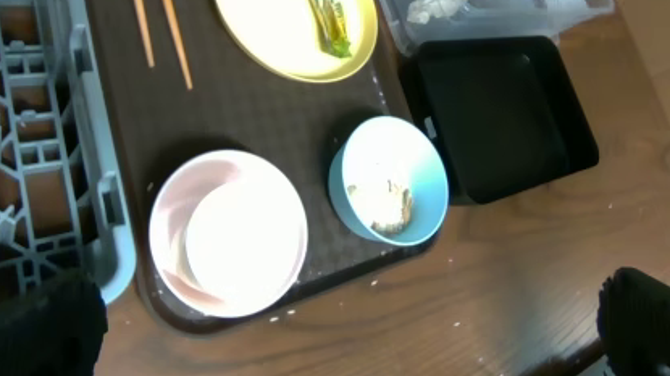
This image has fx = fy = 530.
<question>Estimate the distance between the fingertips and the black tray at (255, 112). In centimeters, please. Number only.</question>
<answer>38.9</answer>
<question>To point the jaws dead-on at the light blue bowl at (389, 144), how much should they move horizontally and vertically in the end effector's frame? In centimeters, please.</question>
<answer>right 4.4, down 18.4</answer>
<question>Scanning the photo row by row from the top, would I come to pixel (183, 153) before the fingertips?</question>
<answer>yes</answer>
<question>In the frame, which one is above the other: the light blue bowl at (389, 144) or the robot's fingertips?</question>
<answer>the light blue bowl at (389, 144)</answer>
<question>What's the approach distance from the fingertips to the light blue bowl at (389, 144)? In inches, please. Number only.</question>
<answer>15.0</answer>
